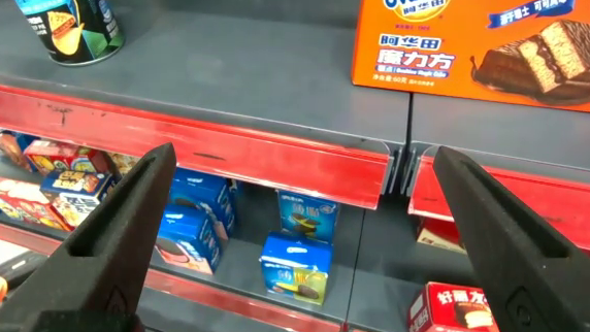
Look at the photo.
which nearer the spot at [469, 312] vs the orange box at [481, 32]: the orange box at [481, 32]
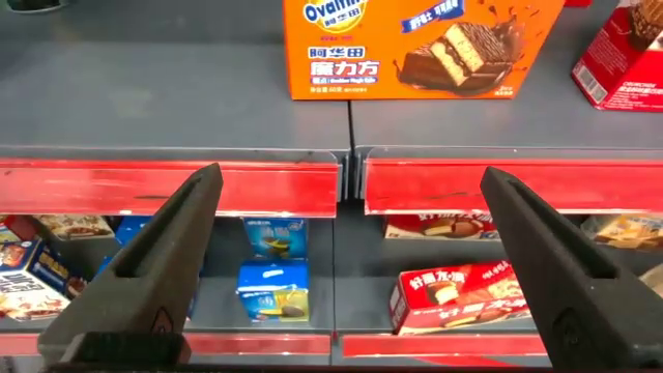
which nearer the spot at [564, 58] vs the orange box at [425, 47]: the orange box at [425, 47]
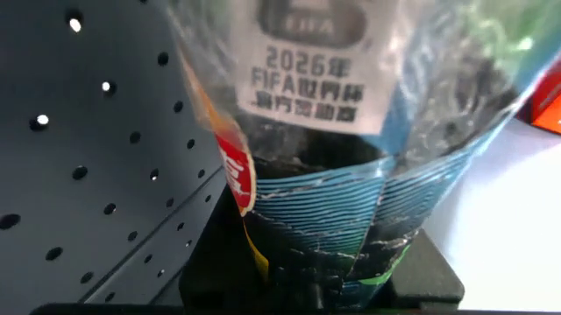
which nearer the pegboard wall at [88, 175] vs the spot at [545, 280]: the pegboard wall at [88, 175]
